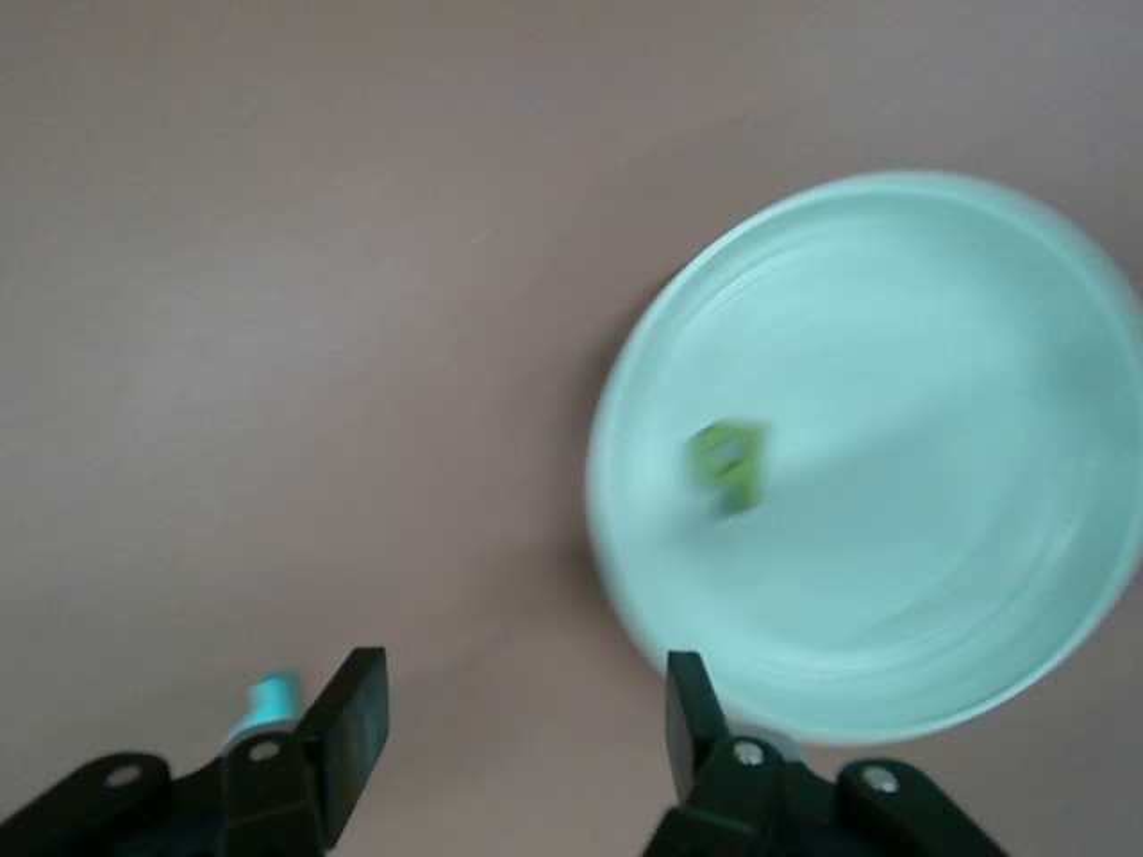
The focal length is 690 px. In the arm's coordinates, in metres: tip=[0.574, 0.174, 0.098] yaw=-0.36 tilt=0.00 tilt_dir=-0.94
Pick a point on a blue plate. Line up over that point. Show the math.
Blue plate: at (867, 454)
Going straight down, the gripper lands at: (544, 555)
Gap right in the picture ≈ 0.121 m
Gap up in the picture ≈ 0.038 m
Picture right, in the arm's axes = (cos(yaw), sin(yaw)) = (cos(-0.36), sin(-0.36)) = (0.936, -0.352)
Picture up, in the arm's axes = (-sin(yaw), cos(yaw)) = (0.352, 0.936)
Move = gap right · picture right + gap up · picture up = 0.121 · (0.936, -0.352) + 0.038 · (0.352, 0.936) = (0.127, -0.007) m
Goal = tip + move = (0.574, 0.174) + (0.127, -0.007) = (0.701, 0.167) m
Length of the move = √(0.127² + (-0.007)²) = 0.127 m
Lined up already (within 0.02 m)? 0.127 ≥ 0.02, so no
